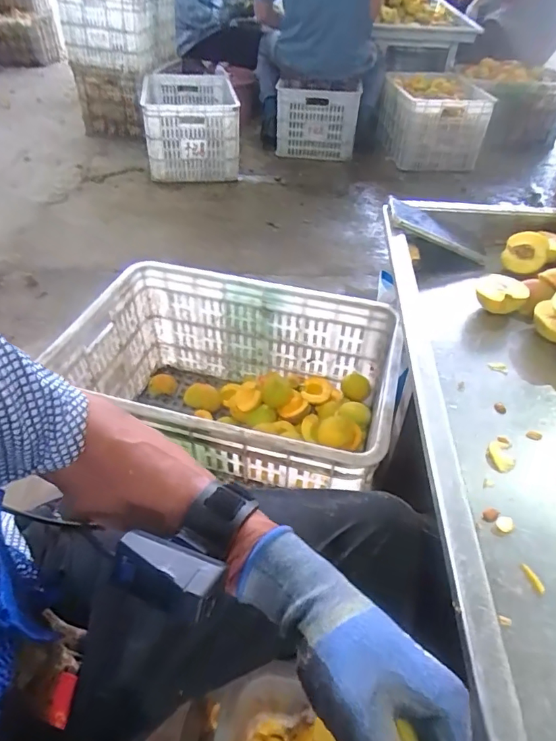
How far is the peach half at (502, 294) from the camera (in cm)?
61.5
